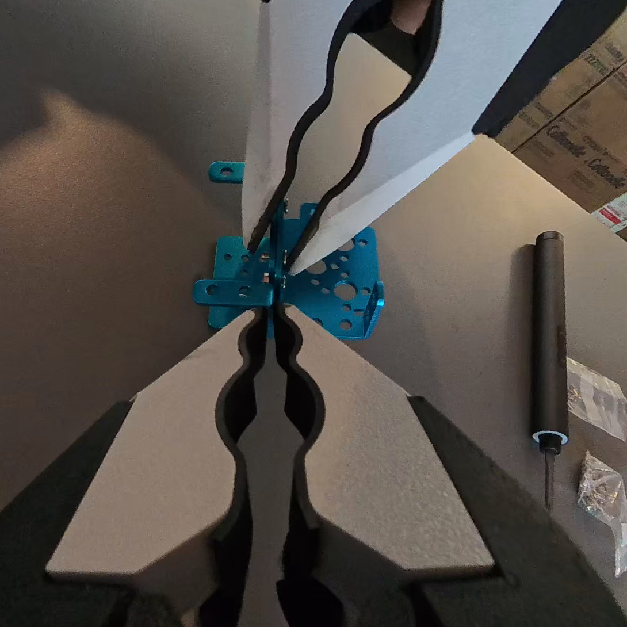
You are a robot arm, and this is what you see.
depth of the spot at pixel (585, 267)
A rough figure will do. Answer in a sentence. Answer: The picture puts the spot at pixel (585, 267) at a depth of 369 mm.
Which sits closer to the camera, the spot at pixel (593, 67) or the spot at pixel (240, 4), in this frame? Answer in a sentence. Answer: Weighing the spot at pixel (593, 67) against the spot at pixel (240, 4) for camera distance, the nearer is the spot at pixel (240, 4).
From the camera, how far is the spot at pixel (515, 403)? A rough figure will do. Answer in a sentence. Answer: The z-distance from the camera to the spot at pixel (515, 403) is 254 mm.
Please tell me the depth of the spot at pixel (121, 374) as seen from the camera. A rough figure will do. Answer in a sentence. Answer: Relative to the camera, the spot at pixel (121, 374) sits at a depth of 145 mm.
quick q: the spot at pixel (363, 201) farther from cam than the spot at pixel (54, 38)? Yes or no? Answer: No.
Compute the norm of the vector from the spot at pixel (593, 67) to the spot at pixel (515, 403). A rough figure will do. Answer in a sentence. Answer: The distance from the spot at pixel (593, 67) to the spot at pixel (515, 403) is 2708 mm.
